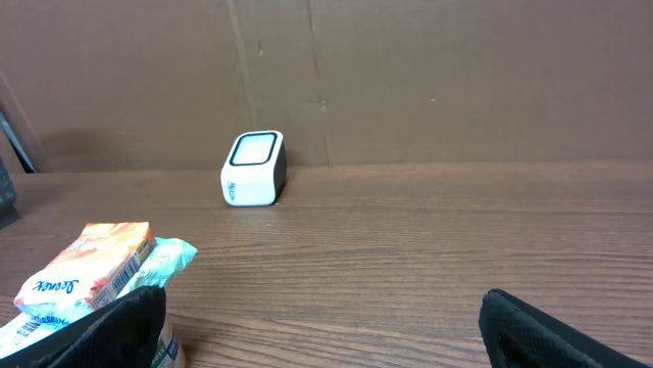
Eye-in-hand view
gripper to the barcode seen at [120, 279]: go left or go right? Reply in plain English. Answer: Aligning the TCP with the barcode seen at [120, 279] requires a shift to the left.
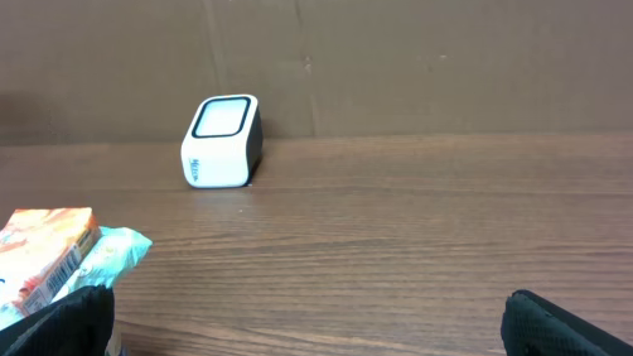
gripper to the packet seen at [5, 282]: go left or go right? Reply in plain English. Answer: Aligning the TCP with the packet seen at [5, 282] requires a shift to the left.
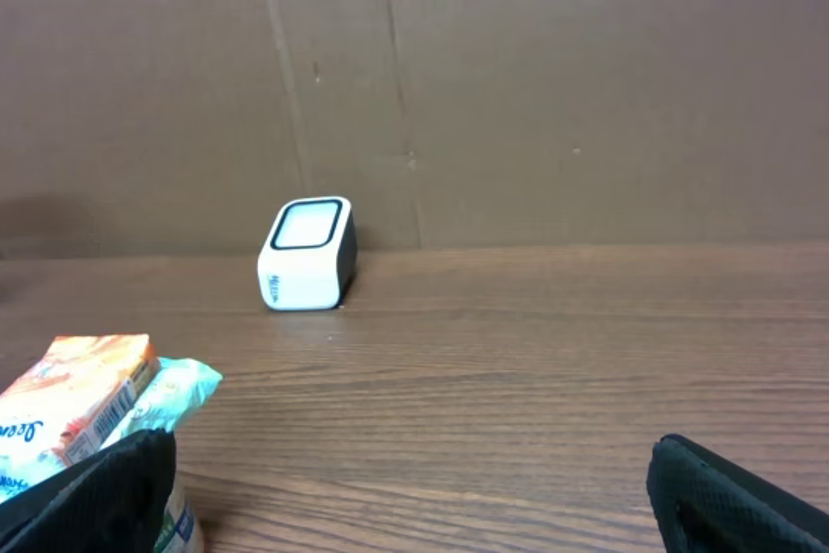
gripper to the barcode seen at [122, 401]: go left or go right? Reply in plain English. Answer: Aligning the TCP with the barcode seen at [122, 401] requires a shift to the left.
